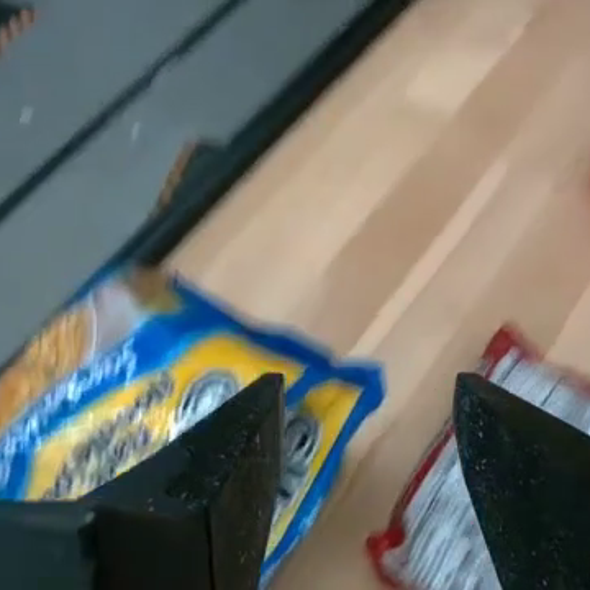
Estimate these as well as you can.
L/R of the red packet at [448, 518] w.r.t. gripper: right
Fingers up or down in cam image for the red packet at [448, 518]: down
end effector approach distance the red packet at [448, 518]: 93 mm
